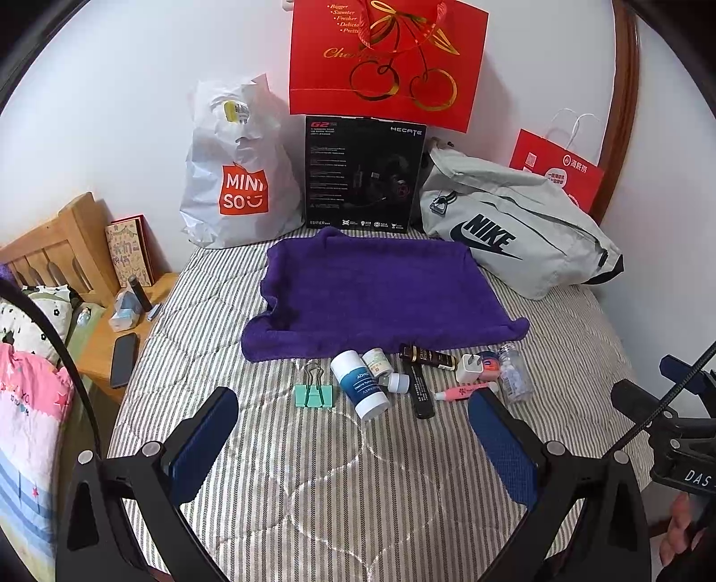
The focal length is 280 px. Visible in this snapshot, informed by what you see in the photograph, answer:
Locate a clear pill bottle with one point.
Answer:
(515, 374)

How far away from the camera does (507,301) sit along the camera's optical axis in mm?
437

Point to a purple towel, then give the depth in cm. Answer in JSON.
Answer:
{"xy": [381, 291], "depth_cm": 42.1}

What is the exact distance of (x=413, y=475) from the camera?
0.24 metres

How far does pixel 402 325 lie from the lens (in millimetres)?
378

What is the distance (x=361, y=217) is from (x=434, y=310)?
248mm

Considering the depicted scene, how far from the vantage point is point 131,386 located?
0.912ft

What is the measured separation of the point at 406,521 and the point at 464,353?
231 mm

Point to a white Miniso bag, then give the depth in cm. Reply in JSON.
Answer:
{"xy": [237, 175], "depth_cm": 37.4}

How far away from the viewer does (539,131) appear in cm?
43.2

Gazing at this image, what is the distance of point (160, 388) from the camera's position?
28.5 cm

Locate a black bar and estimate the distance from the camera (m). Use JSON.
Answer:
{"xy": [421, 390], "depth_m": 0.305}

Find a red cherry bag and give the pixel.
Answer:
(385, 58)

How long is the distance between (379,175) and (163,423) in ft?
1.70

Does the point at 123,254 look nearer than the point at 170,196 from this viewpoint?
No

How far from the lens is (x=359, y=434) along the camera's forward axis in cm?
27.4

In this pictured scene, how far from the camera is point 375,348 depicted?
13.19 inches

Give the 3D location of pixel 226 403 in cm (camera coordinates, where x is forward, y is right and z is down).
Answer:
(9.5, -5.0, 3.6)

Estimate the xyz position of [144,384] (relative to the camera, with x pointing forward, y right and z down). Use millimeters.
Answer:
(283, -283, 99)

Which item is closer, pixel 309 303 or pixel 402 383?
pixel 402 383

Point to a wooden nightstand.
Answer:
(98,356)

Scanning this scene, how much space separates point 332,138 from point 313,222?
181mm

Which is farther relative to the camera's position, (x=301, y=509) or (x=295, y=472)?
(x=295, y=472)
